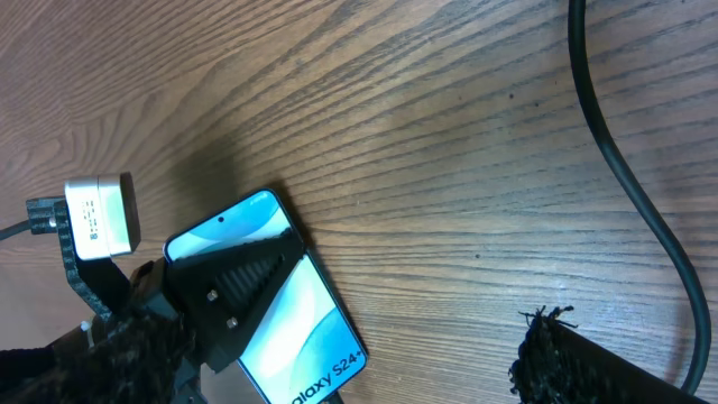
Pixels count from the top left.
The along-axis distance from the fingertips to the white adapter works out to 9 cm.
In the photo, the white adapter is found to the left of the gripper.
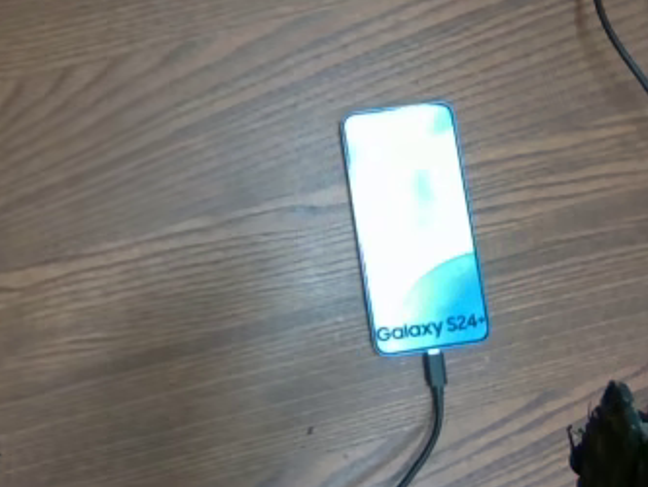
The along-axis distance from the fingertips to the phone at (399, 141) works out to 32 cm.
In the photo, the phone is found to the right of the gripper.
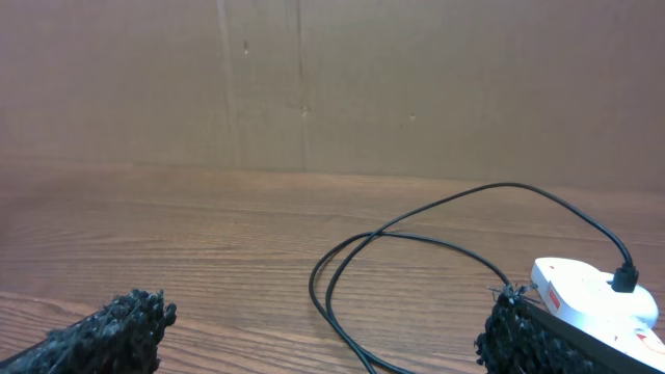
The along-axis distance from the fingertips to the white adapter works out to 12 cm.
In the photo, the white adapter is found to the right of the gripper.
